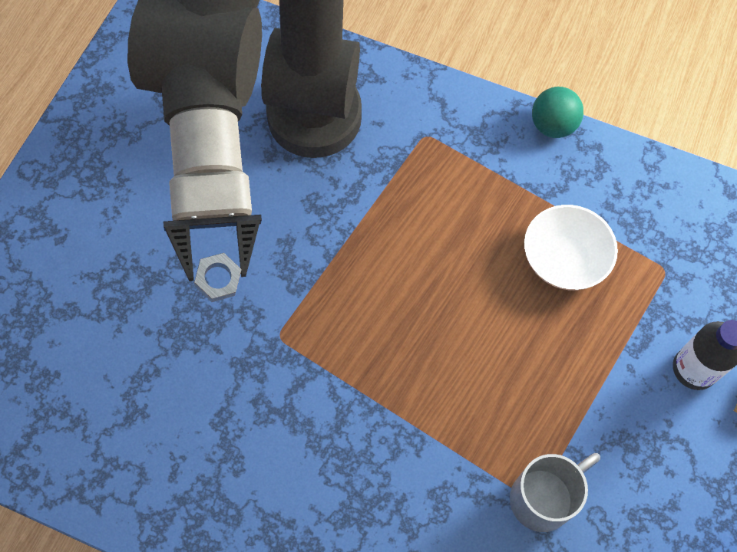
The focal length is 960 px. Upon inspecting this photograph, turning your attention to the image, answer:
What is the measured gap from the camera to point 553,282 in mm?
1155

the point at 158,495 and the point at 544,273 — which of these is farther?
the point at 544,273

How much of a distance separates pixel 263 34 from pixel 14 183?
1.287 ft

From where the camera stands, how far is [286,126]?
124.0 centimetres

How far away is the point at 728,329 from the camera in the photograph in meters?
1.04

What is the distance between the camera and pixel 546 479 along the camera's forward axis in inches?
43.19

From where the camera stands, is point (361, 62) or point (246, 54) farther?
point (361, 62)

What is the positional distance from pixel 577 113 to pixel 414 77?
0.23 m

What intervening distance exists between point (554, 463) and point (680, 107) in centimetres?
126.3

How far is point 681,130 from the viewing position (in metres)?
2.06

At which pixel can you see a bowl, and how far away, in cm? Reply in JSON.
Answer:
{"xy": [570, 247], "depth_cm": 121.1}

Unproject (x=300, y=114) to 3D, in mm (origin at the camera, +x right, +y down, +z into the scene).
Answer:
(-86, -205, 1216)

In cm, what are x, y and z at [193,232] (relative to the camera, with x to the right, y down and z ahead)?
(-22.2, -5.5, 121.7)

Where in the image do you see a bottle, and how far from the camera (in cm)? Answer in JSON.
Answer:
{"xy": [707, 356], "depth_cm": 106.4}

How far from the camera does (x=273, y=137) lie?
1.27 m

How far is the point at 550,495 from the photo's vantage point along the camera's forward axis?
109.0 cm

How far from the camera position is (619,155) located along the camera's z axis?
4.165ft

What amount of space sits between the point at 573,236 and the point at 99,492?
0.65 meters

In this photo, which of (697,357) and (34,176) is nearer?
(697,357)
